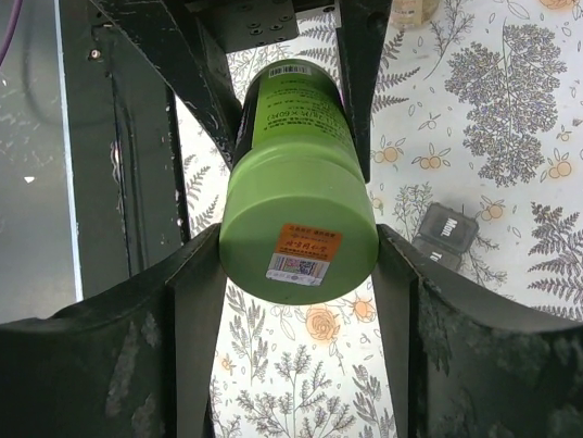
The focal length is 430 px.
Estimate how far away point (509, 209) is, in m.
0.334
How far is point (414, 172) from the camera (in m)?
0.356
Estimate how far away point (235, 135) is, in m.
0.187
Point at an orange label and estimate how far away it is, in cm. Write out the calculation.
Pixel: (311, 242)
Opposite edges: (279, 237), (338, 248)
Span in pixels = sqrt((338 - 279)**2 + (248 - 237)**2) = 60 px
Real span ~ 1.8 cm
Depth = focal length * real span / span in pixels = 430 * 1.8 / 60 = 12.9 cm
